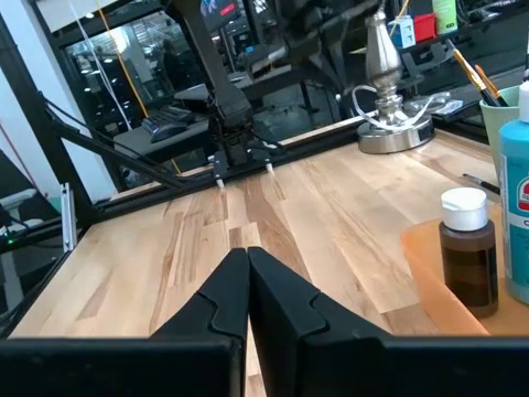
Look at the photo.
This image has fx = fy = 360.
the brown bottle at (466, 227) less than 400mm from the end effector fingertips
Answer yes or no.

yes

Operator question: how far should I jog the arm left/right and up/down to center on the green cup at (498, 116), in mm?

right by 275, then up by 7

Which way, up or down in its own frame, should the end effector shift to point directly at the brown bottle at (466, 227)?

down

